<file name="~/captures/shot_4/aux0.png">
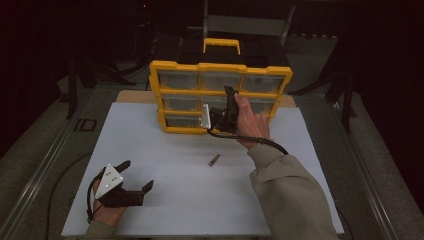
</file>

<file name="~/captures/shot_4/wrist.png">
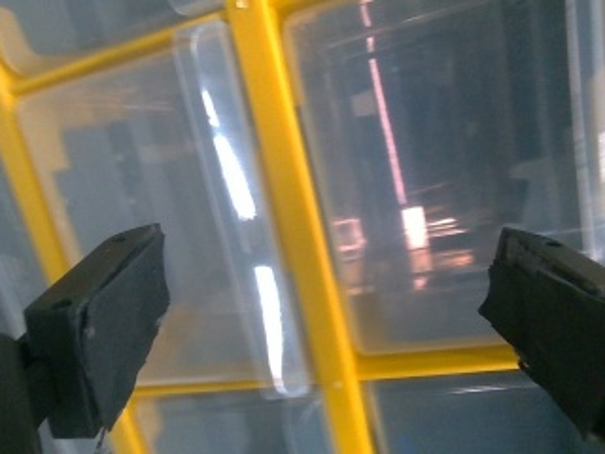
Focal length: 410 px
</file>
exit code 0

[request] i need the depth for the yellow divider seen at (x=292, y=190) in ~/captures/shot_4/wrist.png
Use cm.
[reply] Depth: 12.5 cm.
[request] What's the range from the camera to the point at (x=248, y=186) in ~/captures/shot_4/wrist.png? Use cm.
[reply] Roughly 12.4 cm from the viewpoint.
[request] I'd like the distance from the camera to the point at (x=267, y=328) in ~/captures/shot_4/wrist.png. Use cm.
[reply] It's about 13.3 cm away.
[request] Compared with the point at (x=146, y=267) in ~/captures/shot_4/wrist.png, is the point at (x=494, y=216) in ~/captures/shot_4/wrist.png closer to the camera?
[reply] No
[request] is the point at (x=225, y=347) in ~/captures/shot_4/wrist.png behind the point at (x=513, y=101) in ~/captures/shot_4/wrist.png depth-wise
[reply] Yes
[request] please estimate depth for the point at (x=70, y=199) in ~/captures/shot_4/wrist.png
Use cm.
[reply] I'd say 14.3 cm.
